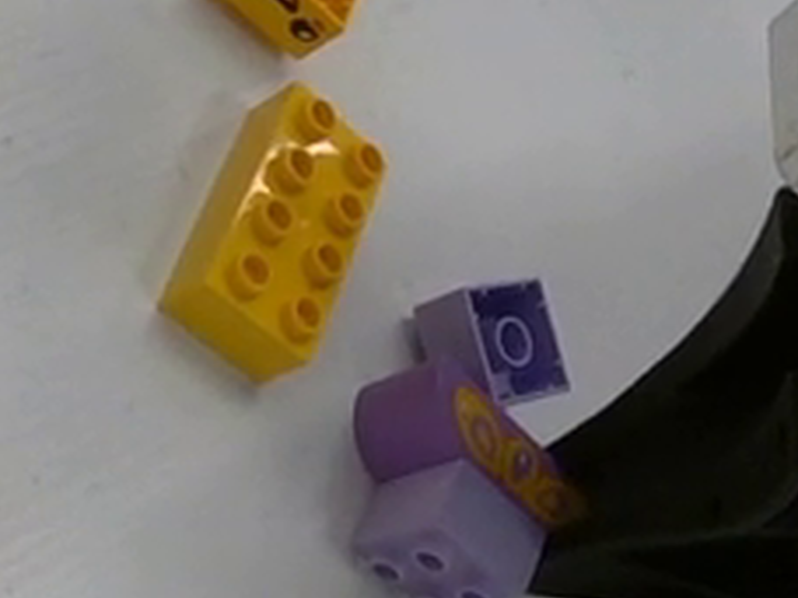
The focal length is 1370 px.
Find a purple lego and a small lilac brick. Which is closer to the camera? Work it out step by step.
Purple lego: pixel (491, 330), depth ≈ 35.4 cm
Small lilac brick: pixel (446, 540), depth ≈ 31.6 cm
Depths: 31.6 < 35.4
Closer: small lilac brick
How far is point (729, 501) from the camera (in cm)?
28.7
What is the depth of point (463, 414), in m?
0.324
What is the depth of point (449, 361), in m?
0.340
